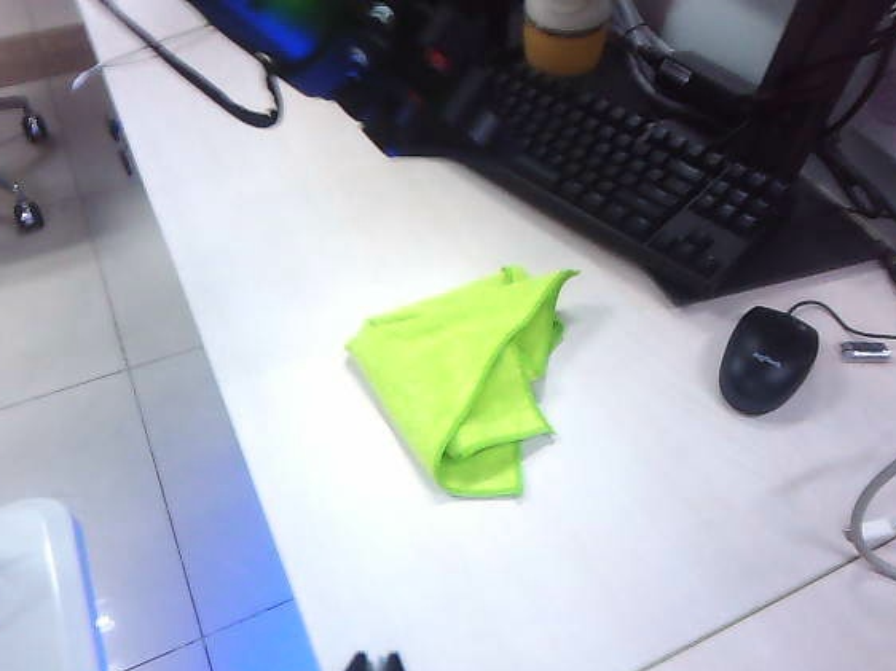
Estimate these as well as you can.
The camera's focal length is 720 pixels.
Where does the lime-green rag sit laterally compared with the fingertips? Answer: right by 0.3 inches
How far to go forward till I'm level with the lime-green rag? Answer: 15.8 inches
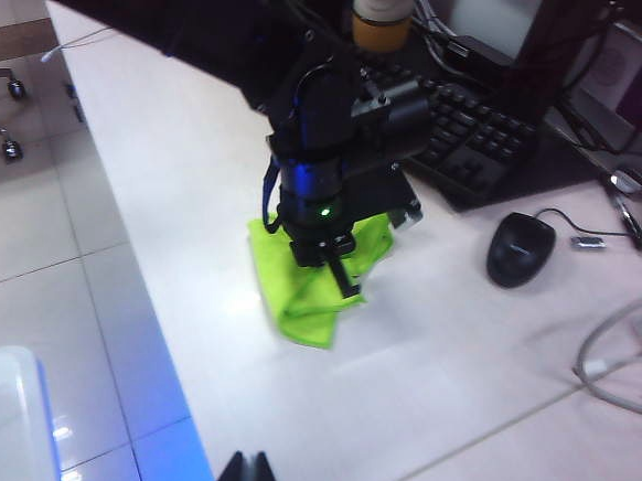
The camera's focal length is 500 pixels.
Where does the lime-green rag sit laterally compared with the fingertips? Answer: right by 0.4 inches
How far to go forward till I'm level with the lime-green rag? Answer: 13.5 inches
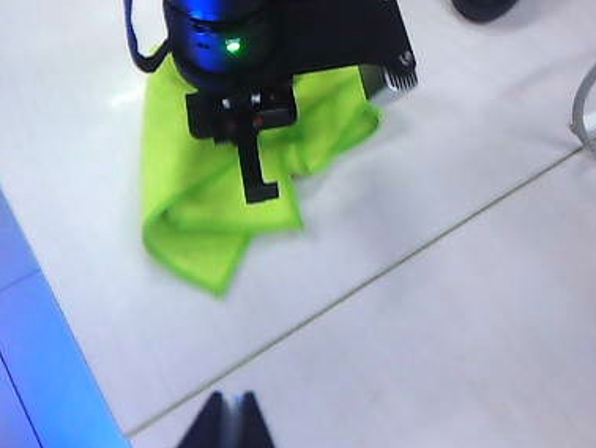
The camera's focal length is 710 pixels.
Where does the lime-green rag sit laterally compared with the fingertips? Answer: left by 2.2 inches
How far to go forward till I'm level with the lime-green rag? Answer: 10.6 inches
